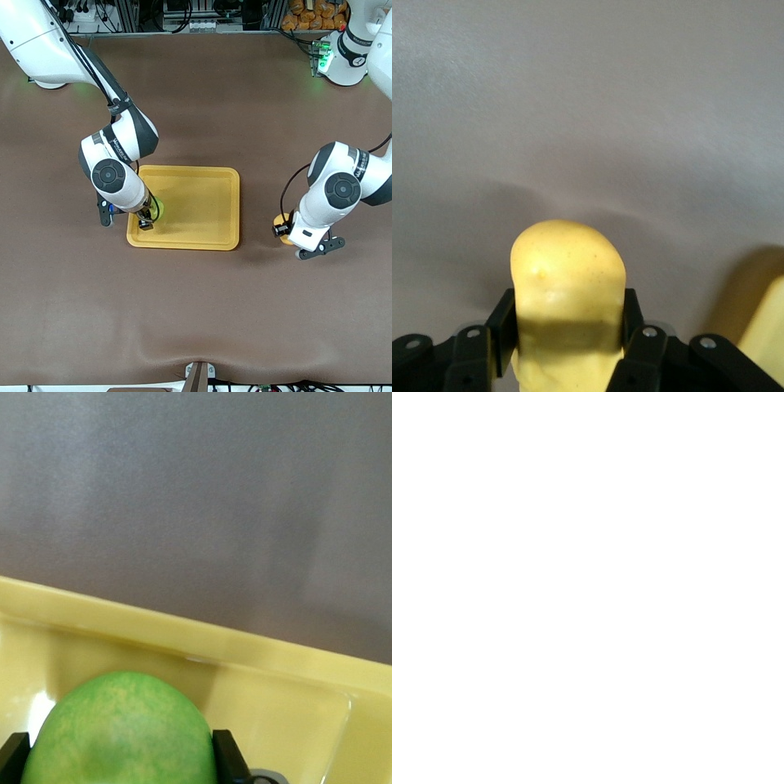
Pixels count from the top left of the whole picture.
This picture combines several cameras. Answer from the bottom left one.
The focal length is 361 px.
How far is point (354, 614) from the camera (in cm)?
18.9
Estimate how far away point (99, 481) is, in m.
0.164
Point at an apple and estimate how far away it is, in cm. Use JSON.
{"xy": [120, 759], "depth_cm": 11.9}
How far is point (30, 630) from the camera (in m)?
0.168
